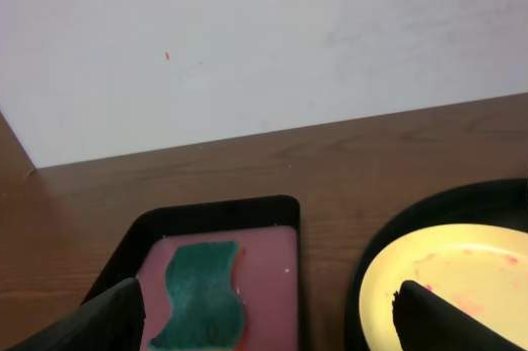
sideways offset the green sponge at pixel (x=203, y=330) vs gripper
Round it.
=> 0.05 metres left
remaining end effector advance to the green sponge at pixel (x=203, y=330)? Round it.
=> 0.10 metres
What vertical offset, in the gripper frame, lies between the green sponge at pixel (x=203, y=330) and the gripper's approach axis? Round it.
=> 0.14 metres down
